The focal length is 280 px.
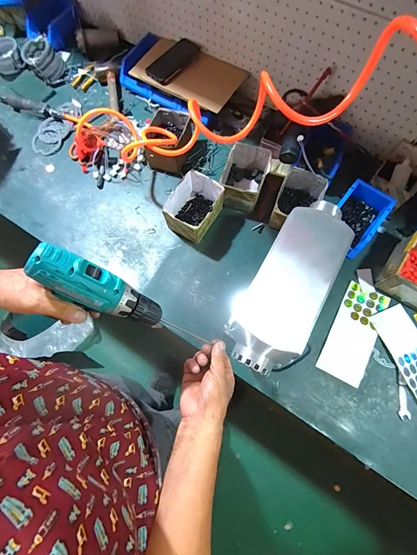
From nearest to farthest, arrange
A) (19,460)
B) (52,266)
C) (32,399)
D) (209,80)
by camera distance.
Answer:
(19,460), (32,399), (52,266), (209,80)

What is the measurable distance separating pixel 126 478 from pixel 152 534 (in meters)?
0.068

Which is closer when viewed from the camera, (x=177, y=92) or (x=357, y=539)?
(x=177, y=92)

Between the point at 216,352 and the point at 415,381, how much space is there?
1.698 feet

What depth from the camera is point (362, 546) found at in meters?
1.109

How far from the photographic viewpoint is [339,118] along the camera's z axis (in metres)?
0.799

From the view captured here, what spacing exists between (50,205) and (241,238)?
0.581 m

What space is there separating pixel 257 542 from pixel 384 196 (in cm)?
142.7

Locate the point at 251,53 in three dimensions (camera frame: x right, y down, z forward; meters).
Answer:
(0.123, -0.638, 0.787)

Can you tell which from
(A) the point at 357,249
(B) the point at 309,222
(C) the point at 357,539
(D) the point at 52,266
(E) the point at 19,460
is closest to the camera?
(E) the point at 19,460

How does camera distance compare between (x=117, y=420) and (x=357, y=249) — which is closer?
(x=117, y=420)

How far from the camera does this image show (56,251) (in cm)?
33.5

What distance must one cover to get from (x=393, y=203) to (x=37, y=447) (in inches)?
32.99

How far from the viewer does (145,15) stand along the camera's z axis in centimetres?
89.3

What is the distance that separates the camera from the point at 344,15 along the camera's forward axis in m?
0.593

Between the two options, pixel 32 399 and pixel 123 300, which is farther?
pixel 123 300

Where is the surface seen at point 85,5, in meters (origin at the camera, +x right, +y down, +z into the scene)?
(-0.429, -0.948, 0.963)

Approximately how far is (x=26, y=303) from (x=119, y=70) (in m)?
0.917

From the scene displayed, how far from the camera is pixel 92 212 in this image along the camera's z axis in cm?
81.4

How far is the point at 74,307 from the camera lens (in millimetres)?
378

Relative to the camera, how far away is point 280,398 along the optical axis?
653 mm

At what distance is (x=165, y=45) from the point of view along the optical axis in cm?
87.6

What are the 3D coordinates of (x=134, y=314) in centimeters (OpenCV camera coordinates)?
(-10.5, 5.3, 39.5)
